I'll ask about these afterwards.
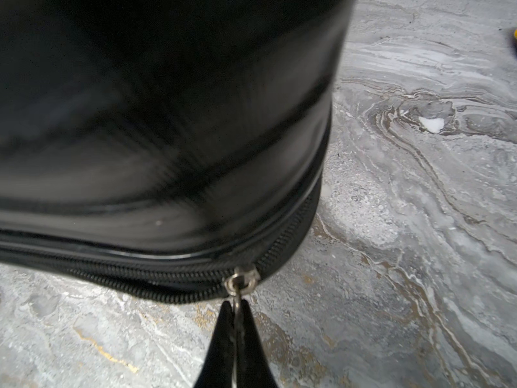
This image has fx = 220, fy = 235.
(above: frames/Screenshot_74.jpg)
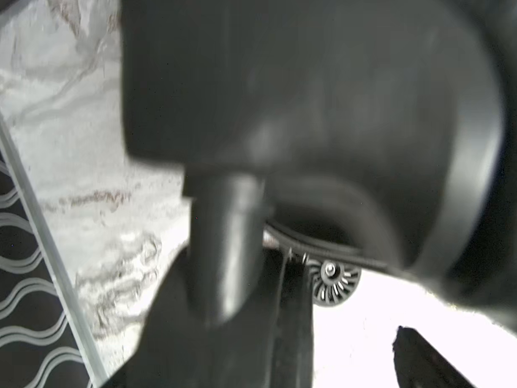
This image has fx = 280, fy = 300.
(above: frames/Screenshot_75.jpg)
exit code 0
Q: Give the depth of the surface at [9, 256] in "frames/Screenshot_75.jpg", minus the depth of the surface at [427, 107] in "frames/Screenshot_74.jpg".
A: 0.119 m
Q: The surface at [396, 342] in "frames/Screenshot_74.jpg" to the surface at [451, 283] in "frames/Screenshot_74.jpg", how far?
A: 0.059 m
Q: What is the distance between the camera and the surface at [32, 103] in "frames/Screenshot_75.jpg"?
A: 0.348 m
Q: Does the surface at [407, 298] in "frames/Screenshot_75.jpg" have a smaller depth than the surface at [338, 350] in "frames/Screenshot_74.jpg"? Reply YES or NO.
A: NO
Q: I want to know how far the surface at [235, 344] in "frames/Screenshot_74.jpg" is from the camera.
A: 0.072 m
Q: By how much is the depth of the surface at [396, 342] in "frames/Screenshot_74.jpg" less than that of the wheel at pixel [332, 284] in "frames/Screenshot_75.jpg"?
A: 0.087 m
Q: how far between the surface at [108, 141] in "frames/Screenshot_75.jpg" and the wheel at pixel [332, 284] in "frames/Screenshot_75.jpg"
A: 0.265 m
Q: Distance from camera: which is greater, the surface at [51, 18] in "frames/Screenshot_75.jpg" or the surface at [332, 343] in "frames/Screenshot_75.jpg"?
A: the surface at [51, 18] in "frames/Screenshot_75.jpg"
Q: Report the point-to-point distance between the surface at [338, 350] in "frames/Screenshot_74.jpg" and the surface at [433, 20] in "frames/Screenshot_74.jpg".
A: 0.371 m
